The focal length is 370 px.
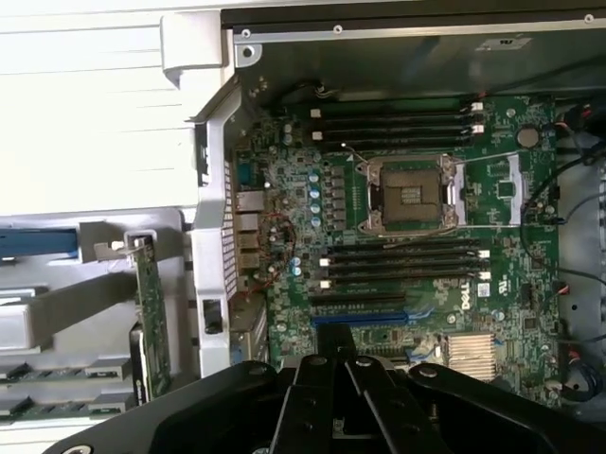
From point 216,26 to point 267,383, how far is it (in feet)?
0.619

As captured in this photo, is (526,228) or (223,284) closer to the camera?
(223,284)

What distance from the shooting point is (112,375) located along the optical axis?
1.154 ft

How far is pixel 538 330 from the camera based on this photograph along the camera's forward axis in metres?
0.366

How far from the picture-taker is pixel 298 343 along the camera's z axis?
14.40 inches

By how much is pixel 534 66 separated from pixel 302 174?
8.23 inches

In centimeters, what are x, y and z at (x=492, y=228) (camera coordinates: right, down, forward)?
(18.6, -0.3, 36.1)

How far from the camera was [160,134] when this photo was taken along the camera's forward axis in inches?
14.54

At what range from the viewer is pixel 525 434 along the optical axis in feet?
0.265

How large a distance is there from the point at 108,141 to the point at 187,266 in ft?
0.484

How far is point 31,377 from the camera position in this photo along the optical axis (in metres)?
0.361

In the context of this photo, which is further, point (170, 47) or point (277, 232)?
point (277, 232)

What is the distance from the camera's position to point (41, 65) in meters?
0.367

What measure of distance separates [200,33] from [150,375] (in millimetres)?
256

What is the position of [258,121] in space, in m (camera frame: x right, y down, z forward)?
(-0.043, -0.106, 0.358)

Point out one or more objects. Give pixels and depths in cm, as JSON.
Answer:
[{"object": "open socket", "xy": [412, 194], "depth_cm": 35.6}, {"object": "case wall", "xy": [212, 189], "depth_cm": 22.2}, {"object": "motherboard", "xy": [312, 199], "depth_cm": 35.9}, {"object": "card", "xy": [151, 312], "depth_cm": 32.1}]

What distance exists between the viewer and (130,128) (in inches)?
14.53

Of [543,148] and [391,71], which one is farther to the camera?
[543,148]
